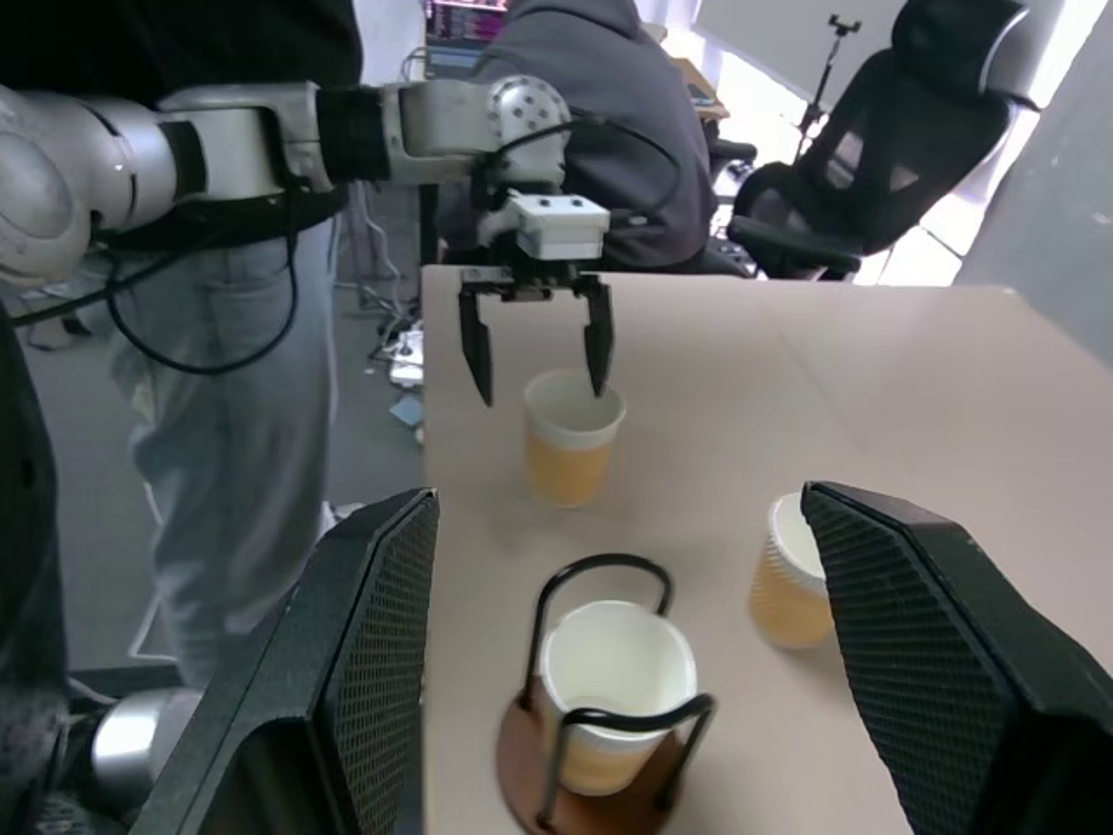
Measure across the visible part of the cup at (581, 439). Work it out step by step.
Physical span ~ 6.0 cm
Edge pixels: (527, 439), (613, 439)
Span in pixels = 613 - 527 = 86 px
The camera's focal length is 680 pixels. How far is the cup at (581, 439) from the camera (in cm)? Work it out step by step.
Distance from the camera = focal length * physical span / span in pixels = 680 * 6.0 / 86 = 47.4 cm
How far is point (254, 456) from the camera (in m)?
0.709
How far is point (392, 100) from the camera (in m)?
0.414
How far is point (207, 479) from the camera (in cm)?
70.3
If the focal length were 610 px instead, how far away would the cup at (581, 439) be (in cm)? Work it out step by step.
Distance from the camera = focal length * physical span / span in pixels = 610 * 6.0 / 86 = 42.6 cm
